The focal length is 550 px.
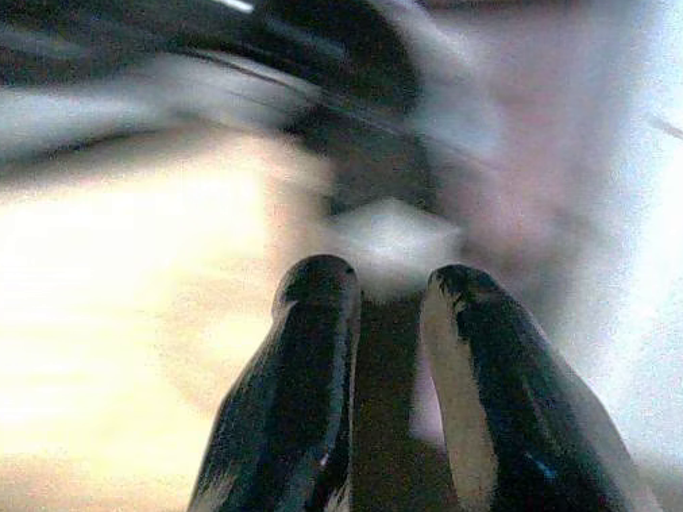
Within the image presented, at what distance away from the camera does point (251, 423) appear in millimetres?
62

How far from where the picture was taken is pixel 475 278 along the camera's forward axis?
0.296ft

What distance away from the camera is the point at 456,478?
0.245 feet

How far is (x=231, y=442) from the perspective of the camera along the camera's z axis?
0.202 feet

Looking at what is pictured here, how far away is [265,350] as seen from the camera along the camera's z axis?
0.070m

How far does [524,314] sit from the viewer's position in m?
0.079

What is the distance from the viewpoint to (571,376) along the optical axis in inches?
2.69
